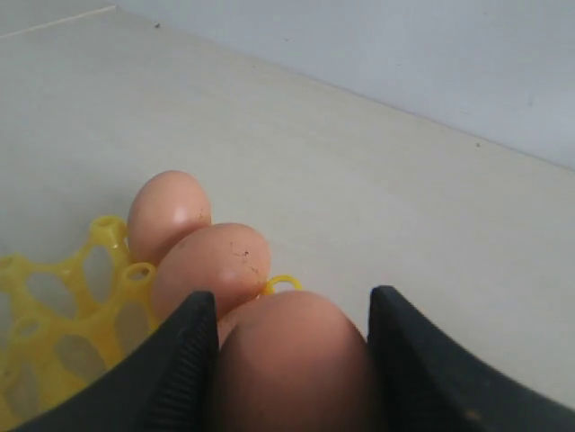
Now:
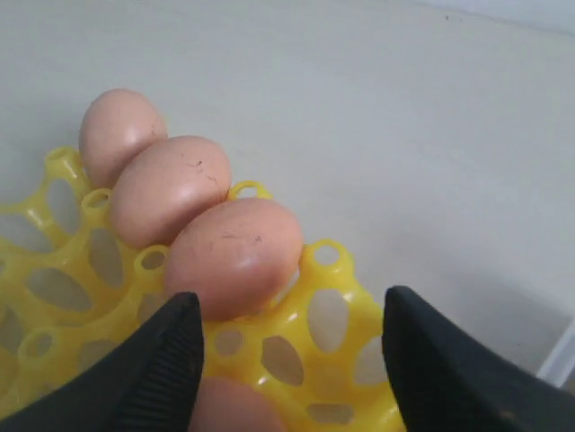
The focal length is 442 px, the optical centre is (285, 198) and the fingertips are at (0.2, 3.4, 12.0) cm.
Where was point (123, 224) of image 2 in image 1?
[163, 302]
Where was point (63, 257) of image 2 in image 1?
[90, 326]
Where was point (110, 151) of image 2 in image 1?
[158, 228]
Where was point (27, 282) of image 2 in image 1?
[53, 345]
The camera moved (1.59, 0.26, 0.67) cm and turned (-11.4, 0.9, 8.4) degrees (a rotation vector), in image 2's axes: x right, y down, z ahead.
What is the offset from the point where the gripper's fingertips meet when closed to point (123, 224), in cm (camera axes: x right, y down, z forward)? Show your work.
Match in image 1: (163, 302)
Lens distortion: small
Corrected for the turn = (163, 302) rotated by (11.4, -0.9, -8.4) degrees = (169, 229)
Shift in x = 169 - 123 = 46 px
Pixels from centre = 169 - 285 = -116 px
Depth = (focal length × move right - pixels from centre × move ahead) / shift = (442 × 1.59 - (-116) × 0.67) / 46 = (702.78 - (-77.72)) / 46 = 780.5 / 46 = 17.0 cm
Right of the camera = (x - centre x) × depth / focal length = (123 - 285) × 17.0 / 442 = -6.2 cm
Down from the camera = (y - centre y) × depth / focal length = (224 - 198) × 17.0 / 442 = 1.0 cm
Offset = (right, down, depth) - fingertips = (-6.2, 1.0, 17.0) - (0.2, 3.4, 12.0) = (-6.4, -2.4, 5.0) cm
Would the fingertips close on that exact spot? no
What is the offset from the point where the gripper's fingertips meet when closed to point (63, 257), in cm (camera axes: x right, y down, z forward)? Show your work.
Match in image 1: (90, 326)
Lens distortion: small
Corrected for the turn = (90, 326) rotated by (11.4, -0.9, -8.4) degrees = (104, 262)
Shift in x = 104 - 63 = 41 px
Pixels from centre = 104 - 285 = -181 px
Depth = (focal length × move right - pixels from centre × move ahead) / shift = (442 × 1.59 - (-181) × 0.67) / 41 = (702.78 - (-121.27)) / 41 = 824.05 / 41 = 20.1 cm
Right of the camera = (x - centre x) × depth / focal length = (63 - 285) × 20.1 / 442 = -10.1 cm
Down from the camera = (y - centre y) × depth / focal length = (257 - 198) × 20.1 / 442 = 2.7 cm
Offset = (right, down, depth) - fingertips = (-10.1, 2.7, 20.1) - (0.2, 3.4, 12.0) = (-10.3, -0.7, 8.1) cm
Would the fingertips close on that exact spot? no
